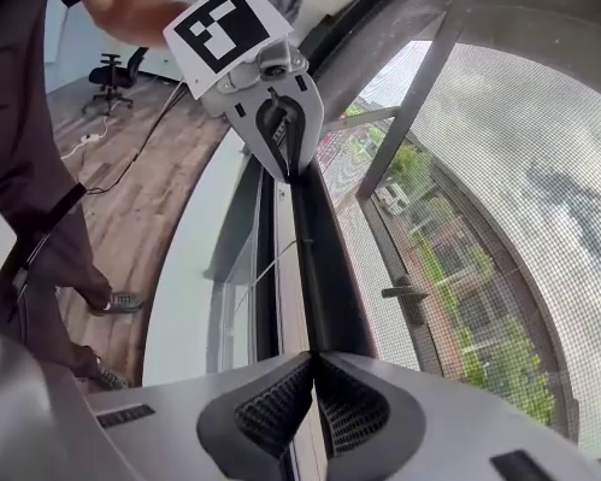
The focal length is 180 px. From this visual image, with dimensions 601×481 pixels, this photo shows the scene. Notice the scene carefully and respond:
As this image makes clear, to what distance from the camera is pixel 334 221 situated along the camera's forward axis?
0.477 ft

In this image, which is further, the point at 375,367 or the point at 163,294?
the point at 163,294

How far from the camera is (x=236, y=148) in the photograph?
210.2 centimetres

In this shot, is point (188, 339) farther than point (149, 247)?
No

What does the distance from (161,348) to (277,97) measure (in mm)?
1077

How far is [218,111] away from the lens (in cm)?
15.2

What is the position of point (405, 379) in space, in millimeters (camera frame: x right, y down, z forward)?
(41, 54, 53)

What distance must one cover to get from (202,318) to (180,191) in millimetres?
1082

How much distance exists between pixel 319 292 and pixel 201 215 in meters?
1.397

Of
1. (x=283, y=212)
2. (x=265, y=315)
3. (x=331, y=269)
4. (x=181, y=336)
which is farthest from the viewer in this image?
(x=181, y=336)

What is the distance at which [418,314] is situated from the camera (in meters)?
0.331

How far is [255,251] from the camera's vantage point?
0.289m

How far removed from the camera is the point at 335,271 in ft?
0.413

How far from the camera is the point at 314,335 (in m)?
0.111

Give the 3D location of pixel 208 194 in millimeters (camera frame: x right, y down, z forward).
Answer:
(-765, -393, 1449)

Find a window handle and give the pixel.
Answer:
(407,293)

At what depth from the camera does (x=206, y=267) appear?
41.63 inches

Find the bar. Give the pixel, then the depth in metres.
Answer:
[320, 252], 0.139 metres

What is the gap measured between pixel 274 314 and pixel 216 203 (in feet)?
4.675
